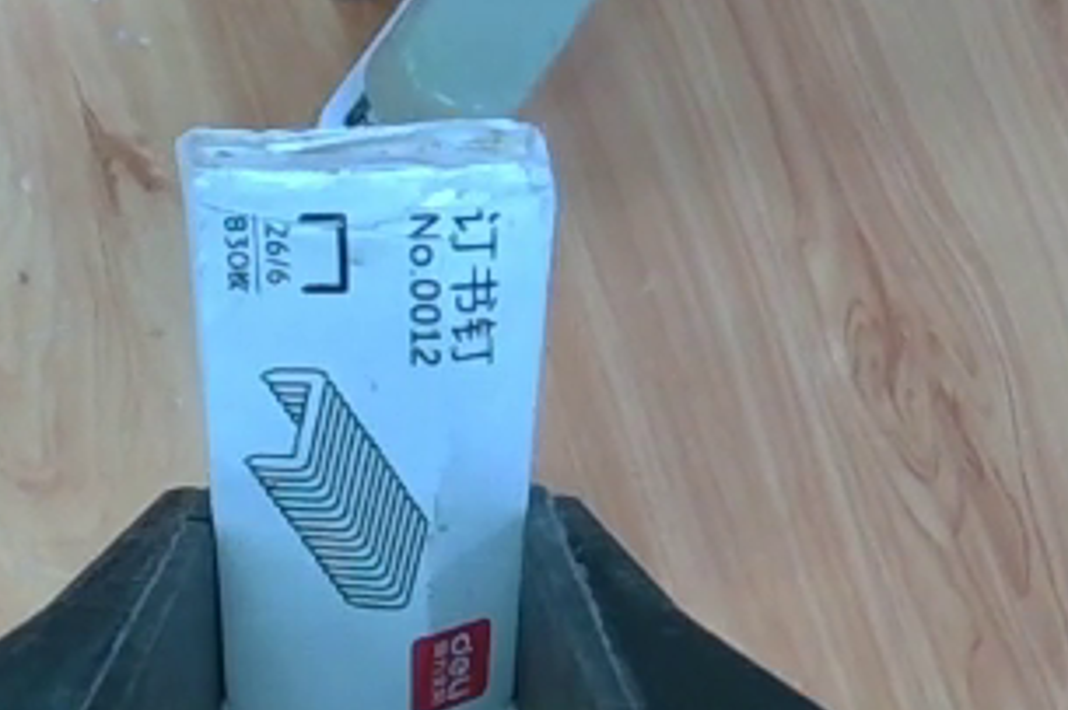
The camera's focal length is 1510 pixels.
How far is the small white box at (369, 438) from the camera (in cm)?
13.0
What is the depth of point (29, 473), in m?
0.305
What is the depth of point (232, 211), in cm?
12.1
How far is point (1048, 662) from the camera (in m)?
0.364
